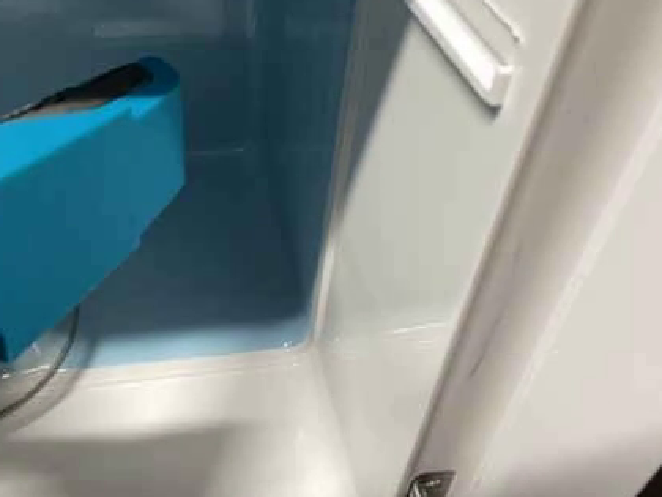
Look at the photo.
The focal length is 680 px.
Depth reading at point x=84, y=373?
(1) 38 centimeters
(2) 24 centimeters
2
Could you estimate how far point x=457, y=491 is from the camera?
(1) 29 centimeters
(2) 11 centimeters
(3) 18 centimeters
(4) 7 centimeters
3
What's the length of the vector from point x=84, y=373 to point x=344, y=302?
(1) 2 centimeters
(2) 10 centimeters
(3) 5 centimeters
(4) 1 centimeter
2
